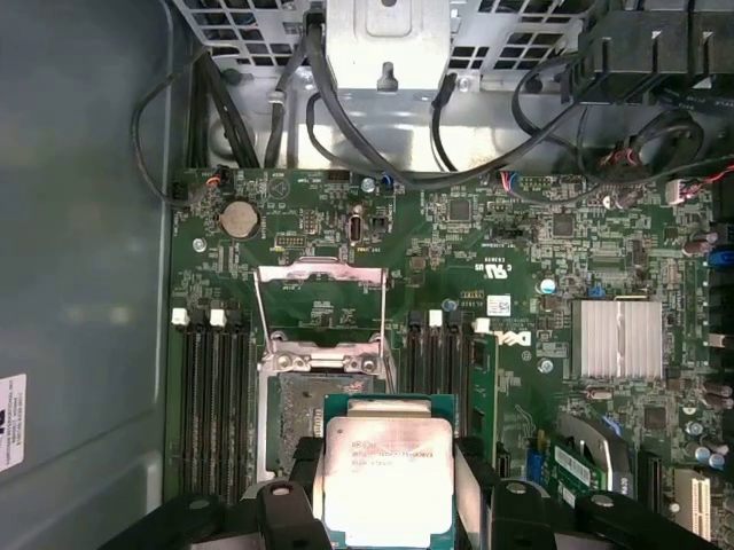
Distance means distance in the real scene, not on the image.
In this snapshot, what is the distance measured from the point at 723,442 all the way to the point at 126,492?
0.314 metres

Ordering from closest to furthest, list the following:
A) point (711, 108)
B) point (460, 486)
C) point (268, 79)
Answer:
point (460, 486) → point (711, 108) → point (268, 79)

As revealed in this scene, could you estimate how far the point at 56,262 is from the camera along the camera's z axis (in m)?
0.165

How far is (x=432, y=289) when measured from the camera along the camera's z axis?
0.831 ft

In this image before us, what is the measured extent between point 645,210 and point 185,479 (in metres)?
0.297

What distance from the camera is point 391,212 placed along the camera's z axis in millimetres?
256

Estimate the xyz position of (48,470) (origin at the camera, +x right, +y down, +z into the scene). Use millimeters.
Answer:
(-116, 70, 165)

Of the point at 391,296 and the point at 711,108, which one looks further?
the point at 391,296

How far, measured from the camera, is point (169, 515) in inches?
3.93

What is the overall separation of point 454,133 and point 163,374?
0.711 feet

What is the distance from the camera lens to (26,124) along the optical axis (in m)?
0.145

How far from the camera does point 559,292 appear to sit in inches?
9.94

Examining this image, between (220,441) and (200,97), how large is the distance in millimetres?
202

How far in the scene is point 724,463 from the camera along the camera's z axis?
24.3 centimetres

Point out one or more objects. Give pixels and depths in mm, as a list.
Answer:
- cpu cover [319, 300]: 254 mm
- finned heatsink [619, 337]: 241 mm

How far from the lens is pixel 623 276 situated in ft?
0.826

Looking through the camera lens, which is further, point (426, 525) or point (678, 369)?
point (678, 369)

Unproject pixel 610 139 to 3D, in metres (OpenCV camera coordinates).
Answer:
(0.138, -0.079, 0.253)
